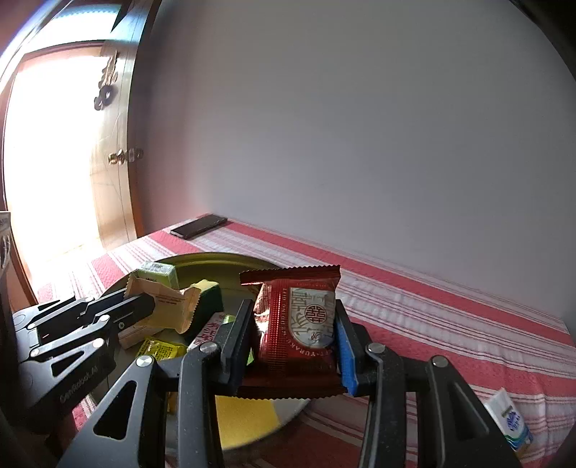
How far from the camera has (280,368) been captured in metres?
0.078

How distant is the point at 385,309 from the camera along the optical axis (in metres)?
0.301

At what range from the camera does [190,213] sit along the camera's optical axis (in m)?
0.722

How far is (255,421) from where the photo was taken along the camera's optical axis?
4.91 inches

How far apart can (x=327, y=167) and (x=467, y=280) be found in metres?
0.394

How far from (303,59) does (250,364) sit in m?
0.552

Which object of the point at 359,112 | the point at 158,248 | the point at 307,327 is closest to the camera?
the point at 307,327

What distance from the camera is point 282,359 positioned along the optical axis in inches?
3.09

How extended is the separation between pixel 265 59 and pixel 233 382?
61.7cm

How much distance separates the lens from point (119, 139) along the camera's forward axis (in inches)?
24.39

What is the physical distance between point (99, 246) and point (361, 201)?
5.619 ft

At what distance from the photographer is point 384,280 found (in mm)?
371

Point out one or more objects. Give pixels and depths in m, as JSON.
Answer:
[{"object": "red snack packet", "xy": [302, 320], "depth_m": 0.088}]

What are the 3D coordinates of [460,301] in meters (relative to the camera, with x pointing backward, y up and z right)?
(-0.313, -0.100, 0.319)

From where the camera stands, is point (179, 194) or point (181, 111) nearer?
point (181, 111)

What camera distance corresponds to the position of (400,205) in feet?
1.283

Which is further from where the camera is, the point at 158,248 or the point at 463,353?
the point at 158,248

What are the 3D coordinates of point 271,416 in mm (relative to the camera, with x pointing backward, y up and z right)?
(-130, -126, -14)
